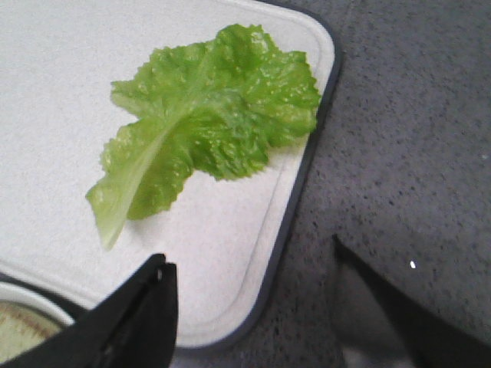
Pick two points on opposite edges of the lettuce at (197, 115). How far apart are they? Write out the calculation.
Actual size ~ 13.9 cm
Opposite edges: (101, 165), (305, 59)
Size in the image = sqrt((305 - 101)**2 + (165 - 59)**2) = 230 px
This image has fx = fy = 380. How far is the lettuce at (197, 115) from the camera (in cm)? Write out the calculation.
Depth = focal length * actual size / size in the image = 380 * 13.9 / 230 = 23.0 cm
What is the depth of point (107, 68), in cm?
26.5
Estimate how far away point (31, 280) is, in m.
0.209
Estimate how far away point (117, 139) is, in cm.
22.8
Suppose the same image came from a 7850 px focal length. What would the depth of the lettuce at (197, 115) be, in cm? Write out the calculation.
Depth = focal length * actual size / size in the image = 7850 * 13.9 / 230 = 474.4 cm
